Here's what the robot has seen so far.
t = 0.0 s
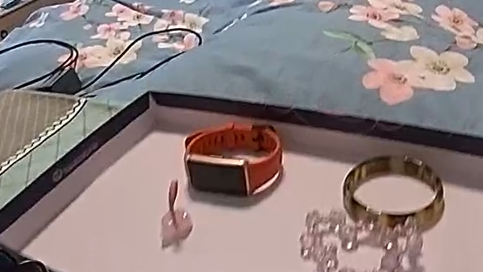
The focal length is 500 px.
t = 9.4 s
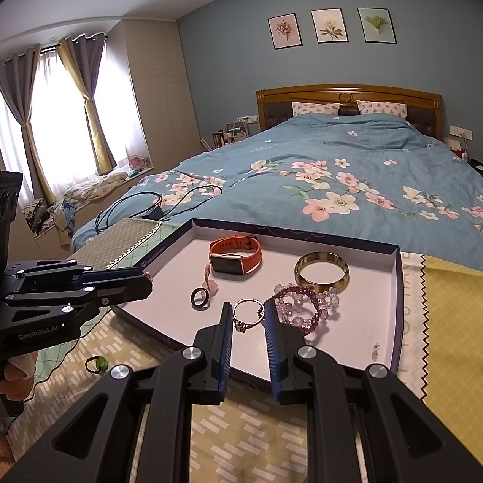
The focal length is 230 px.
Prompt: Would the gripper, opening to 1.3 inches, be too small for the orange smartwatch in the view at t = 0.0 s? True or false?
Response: true

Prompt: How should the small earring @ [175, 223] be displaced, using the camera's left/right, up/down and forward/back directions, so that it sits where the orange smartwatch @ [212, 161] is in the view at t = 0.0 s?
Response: 0.8 inches to the right, 1.5 inches up, 0.6 inches forward

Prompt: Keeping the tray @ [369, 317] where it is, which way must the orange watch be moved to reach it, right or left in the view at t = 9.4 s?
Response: right

